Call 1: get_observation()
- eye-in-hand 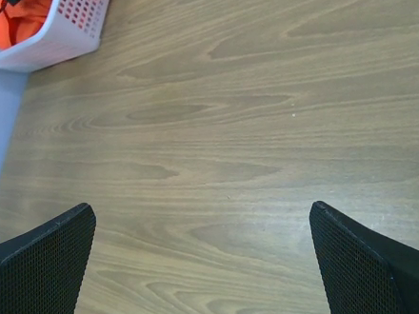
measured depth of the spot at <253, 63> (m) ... 0.407
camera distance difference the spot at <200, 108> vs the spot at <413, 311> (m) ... 0.372
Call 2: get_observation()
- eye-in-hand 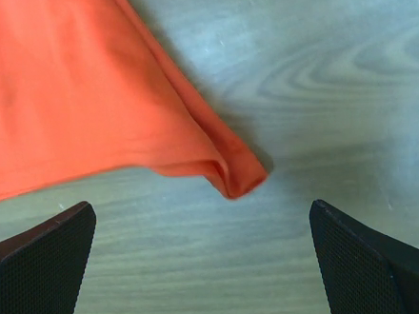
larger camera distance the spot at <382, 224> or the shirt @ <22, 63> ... shirt @ <22, 63>
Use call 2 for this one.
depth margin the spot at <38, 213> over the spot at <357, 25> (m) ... 0.094
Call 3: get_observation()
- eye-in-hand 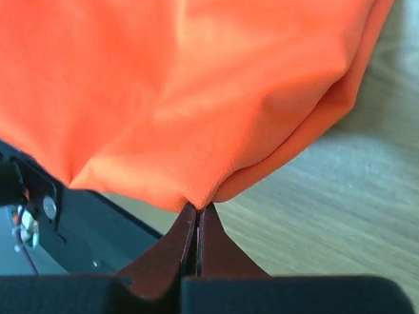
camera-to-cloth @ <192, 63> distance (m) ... 0.227
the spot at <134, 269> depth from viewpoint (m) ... 0.083
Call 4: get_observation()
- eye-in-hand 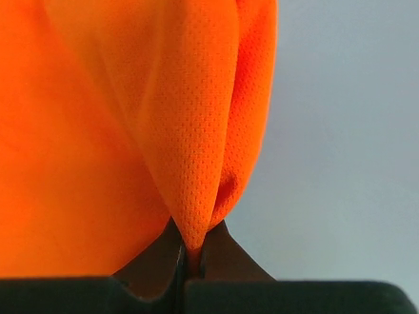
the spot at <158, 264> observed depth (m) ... 0.086
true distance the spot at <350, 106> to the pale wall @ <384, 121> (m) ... 0.033
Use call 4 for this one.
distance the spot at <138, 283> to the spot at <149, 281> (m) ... 0.002
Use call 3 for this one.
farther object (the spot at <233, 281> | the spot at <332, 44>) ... spot at <332, 44>
